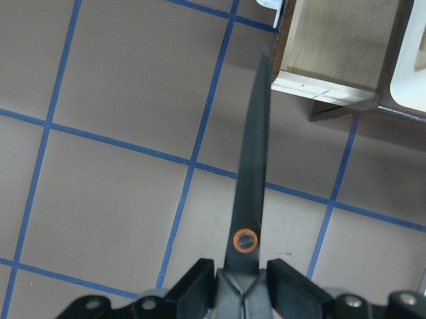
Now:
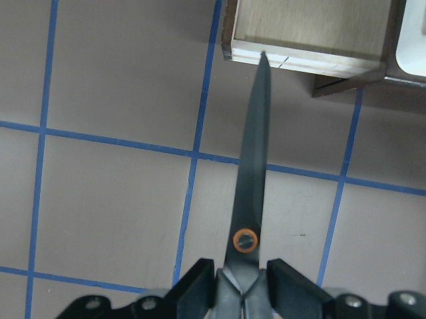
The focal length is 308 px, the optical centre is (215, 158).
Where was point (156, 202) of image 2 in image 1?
[149, 206]
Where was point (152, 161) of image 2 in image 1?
[150, 165]
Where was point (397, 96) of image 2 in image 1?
[389, 129]
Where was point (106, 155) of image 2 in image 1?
[106, 154]
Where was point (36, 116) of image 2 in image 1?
[44, 110]
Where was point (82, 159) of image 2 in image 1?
[83, 156]
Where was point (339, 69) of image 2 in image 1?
[337, 97]
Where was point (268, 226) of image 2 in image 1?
hidden
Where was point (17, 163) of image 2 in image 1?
[18, 153]
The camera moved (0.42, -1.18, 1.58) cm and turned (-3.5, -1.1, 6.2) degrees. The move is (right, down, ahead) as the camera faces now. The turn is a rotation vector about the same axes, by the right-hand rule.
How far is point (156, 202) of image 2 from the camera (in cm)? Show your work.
In image 1: (149, 206)
Lens distortion: small
With the camera's turn undone = (149, 206) rotated by (3.5, 1.1, -6.2) degrees = (160, 193)
Shift in y = 193 - 202 = -9 px, too small to triangulate
Estimated depth: about 49.7 cm
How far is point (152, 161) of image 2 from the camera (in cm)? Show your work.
In image 1: (150, 165)
Lens distortion: small
With the camera's turn undone = (150, 165) rotated by (3.5, 1.1, -6.2) degrees = (156, 153)
Shift in y = 153 - 161 = -8 px, too small to triangulate
Estimated depth: about 48.8 cm
